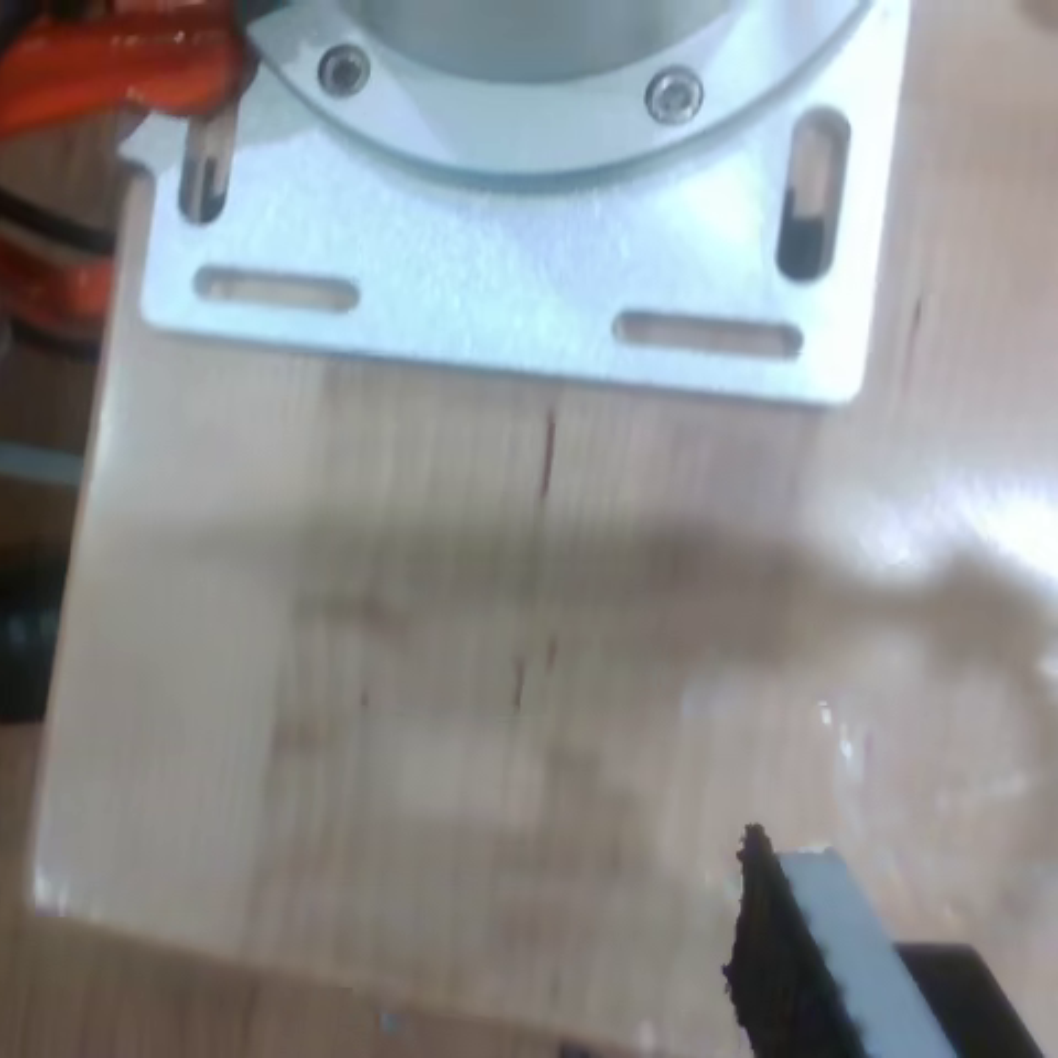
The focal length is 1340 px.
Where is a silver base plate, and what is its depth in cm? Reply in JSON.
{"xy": [340, 252], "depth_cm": 24.0}
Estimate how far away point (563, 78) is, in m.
0.22
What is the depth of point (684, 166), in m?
0.23
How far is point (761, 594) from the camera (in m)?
0.23
